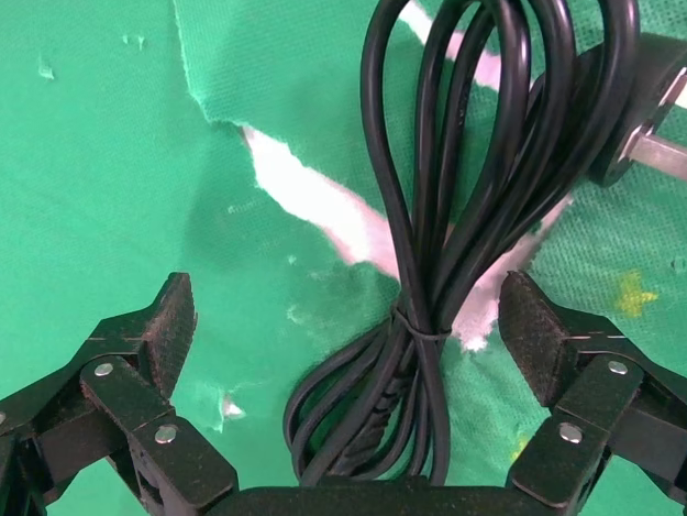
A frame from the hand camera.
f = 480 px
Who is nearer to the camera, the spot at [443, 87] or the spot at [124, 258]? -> I'd say the spot at [443, 87].
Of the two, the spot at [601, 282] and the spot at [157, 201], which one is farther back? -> The spot at [157, 201] is farther.
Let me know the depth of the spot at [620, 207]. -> Around 0.15 metres.
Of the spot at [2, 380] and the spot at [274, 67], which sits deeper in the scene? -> The spot at [2, 380] is further.
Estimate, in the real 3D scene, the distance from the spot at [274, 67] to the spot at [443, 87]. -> It comes to 0.05 metres.
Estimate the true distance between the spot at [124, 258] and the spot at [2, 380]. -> Roughly 0.12 metres.
